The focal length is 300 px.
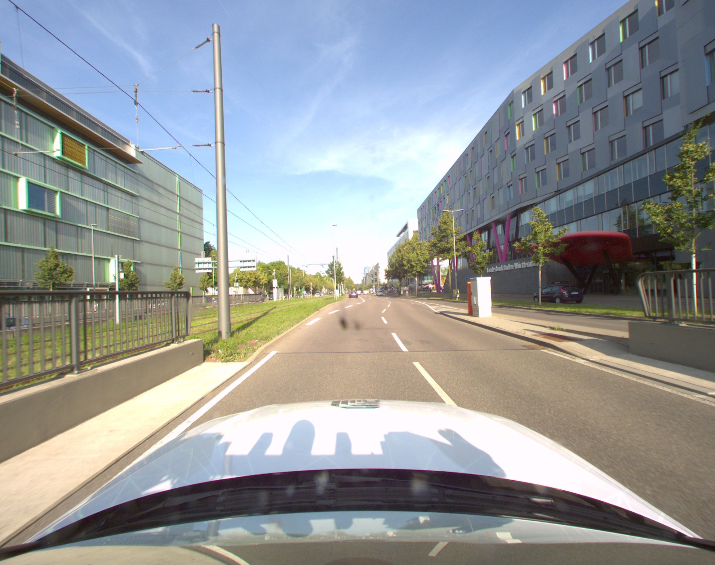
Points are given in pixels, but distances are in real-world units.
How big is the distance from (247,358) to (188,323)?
1421 mm

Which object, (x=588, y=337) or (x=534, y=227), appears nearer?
(x=588, y=337)

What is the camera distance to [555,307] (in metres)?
17.7

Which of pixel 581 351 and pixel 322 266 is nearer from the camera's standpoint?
pixel 581 351

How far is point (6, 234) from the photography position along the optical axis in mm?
29559

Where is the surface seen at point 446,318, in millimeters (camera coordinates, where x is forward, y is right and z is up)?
(15032, 4419, -1755)

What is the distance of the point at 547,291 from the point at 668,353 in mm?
19912

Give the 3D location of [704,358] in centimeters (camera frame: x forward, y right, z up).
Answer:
(510, 577, -124)

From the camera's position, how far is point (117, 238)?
4373cm

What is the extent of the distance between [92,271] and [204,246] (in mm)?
43371

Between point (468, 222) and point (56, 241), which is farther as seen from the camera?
point (468, 222)

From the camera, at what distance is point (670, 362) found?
5.60 m

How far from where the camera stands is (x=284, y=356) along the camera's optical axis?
680cm

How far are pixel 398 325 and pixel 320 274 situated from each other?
5041cm

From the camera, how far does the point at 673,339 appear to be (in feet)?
18.3

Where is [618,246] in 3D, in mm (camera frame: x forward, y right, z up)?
(25225, 21443, 2927)

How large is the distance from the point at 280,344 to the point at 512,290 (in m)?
43.6

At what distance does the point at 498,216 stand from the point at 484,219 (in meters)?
4.81

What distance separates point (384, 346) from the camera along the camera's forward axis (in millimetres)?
7777

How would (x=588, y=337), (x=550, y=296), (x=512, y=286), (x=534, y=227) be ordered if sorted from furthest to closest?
(x=512, y=286) → (x=550, y=296) → (x=534, y=227) → (x=588, y=337)

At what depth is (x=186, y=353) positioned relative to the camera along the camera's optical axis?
5.62 m

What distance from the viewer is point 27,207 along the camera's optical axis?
30883 mm

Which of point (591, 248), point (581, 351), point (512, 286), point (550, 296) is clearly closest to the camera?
point (581, 351)
